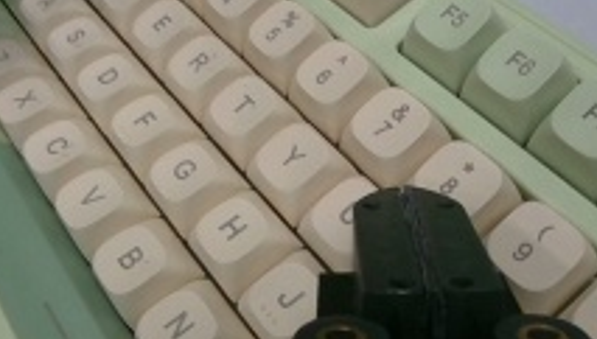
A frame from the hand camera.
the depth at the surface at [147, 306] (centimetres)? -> 11.8 cm.
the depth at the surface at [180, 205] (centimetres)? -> 12.8 cm.
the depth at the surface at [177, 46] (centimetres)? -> 15.6 cm.
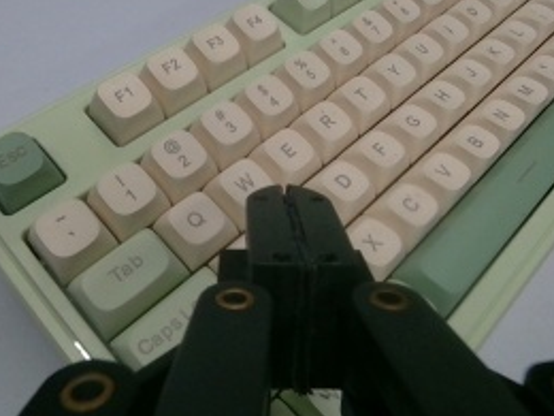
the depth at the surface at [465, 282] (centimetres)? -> 13.5 cm.
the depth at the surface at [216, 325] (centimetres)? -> 6.5 cm.
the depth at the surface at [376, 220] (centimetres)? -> 13.9 cm.
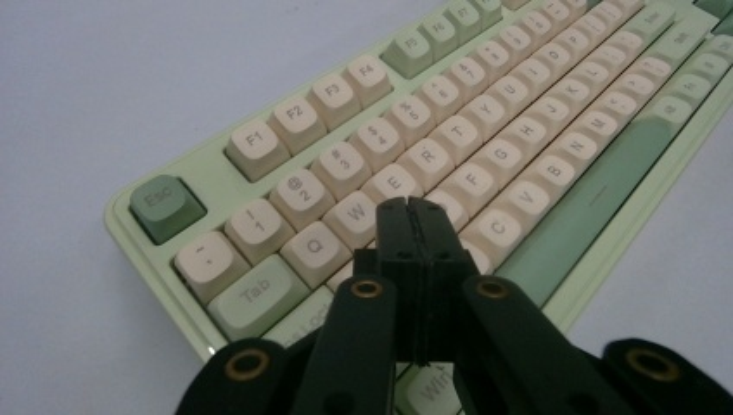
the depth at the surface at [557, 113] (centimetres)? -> 16.4 cm.
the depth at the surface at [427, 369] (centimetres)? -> 10.4 cm.
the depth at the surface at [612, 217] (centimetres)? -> 14.8 cm.
